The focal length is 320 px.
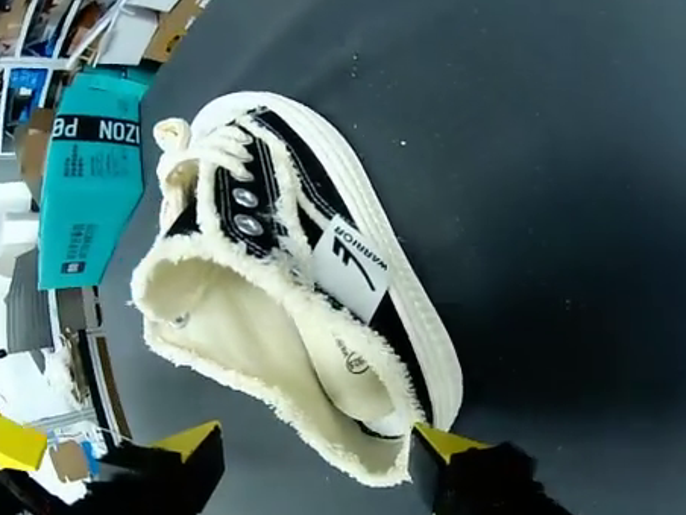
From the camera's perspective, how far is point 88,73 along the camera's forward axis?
0.807m

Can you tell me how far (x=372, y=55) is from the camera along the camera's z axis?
0.577 feet

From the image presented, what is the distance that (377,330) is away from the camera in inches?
4.80

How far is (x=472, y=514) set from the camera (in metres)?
0.046

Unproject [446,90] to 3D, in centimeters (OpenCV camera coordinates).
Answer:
(5.8, -9.3, 15.2)

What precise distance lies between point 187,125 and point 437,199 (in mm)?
145

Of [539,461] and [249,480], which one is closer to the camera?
[539,461]

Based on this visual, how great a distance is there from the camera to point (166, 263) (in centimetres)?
9.9

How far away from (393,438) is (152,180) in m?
0.397

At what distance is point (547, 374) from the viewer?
0.123 m

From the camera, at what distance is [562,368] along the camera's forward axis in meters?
0.118

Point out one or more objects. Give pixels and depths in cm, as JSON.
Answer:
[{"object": "teal shoebox", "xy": [94, 176], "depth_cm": 31.5}]

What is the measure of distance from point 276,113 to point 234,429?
26.6 centimetres

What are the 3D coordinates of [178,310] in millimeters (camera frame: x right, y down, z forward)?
(-73, 22, 128)

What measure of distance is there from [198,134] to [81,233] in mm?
362

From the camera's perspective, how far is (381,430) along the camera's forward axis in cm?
14.7

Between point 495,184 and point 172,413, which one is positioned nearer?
point 495,184

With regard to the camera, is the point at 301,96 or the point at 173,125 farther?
the point at 301,96
